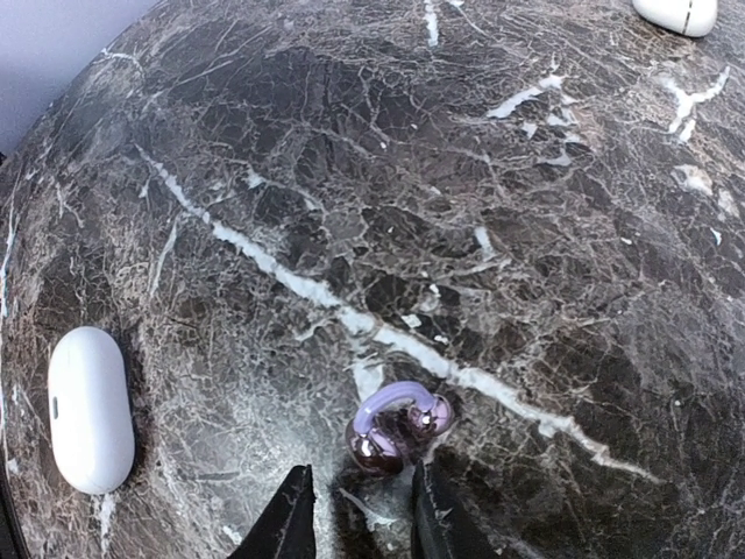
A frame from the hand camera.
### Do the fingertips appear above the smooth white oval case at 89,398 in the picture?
no

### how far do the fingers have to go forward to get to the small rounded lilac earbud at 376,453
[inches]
0.3 in

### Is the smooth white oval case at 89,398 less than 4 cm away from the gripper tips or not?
no

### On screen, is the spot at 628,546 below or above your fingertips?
below

